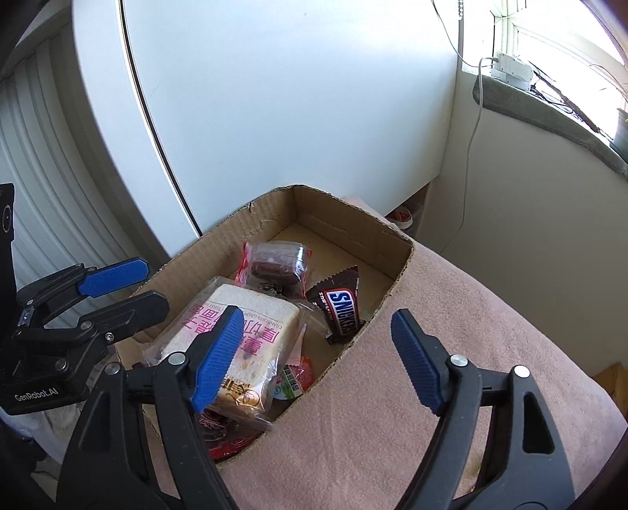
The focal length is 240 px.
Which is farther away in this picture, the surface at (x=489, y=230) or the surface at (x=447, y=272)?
the surface at (x=489, y=230)
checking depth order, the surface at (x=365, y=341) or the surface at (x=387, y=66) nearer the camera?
The surface at (x=365, y=341) sits closer.
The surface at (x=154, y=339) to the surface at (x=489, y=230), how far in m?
The distance is about 0.740 m.
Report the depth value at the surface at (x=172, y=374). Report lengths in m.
It's 0.061 m away.
